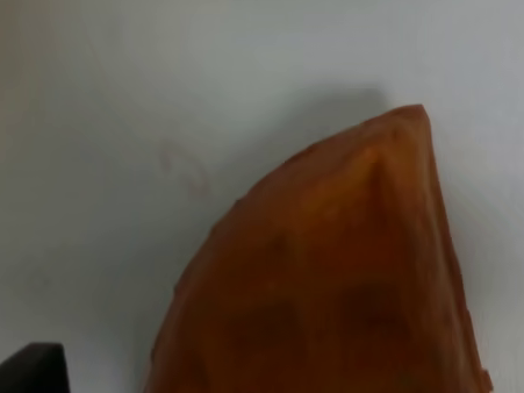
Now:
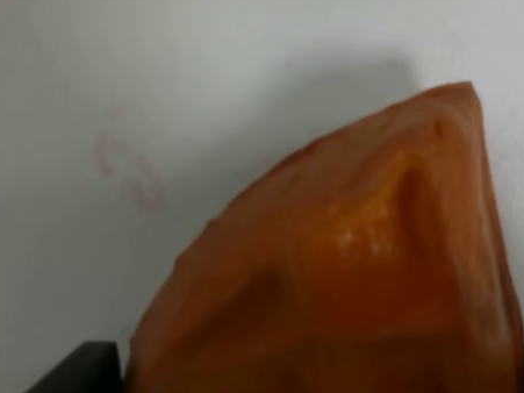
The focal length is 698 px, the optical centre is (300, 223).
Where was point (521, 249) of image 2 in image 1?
[477, 226]
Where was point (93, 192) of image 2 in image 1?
[160, 185]
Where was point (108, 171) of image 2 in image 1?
[171, 169]
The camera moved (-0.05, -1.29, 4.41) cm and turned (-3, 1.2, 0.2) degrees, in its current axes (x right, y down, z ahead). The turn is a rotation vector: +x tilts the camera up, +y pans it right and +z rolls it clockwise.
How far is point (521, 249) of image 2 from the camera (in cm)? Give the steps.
Match in image 1: (477, 226)
Lens distortion: small
With the camera's turn undone = (477, 226) rotated by (3, -1.2, -0.2) degrees = (462, 189)
Parallax in y = 189 − 249 = -60 px
Pixels from centre = 189 − 223 = -34 px
Depth = (focal length × move down − pixels from centre × move ahead) / parallax = (698 × (-1.29) − (-34) × 4.41) / (-60) = (-900.42 − (-149.94)) / (-60) = -750.48 / (-60) = 12.5 cm
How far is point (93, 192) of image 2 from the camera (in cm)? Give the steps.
Match in image 1: (160, 185)
Lens distortion: small
With the camera's turn undone = (160, 185) rotated by (3, -1.2, -0.2) degrees = (144, 148)
Parallax in x = 144 − 93 = 51 px
Pixels from centre = 144 − 300 = -156 px
Depth = (focal length × move right − pixels from centre × move ahead) / parallax = (698 × (-0.05) − (-156) × 4.41) / 51 = (-34.9 − (-687.96)) / 51 = 653.06 / 51 = 12.8 cm
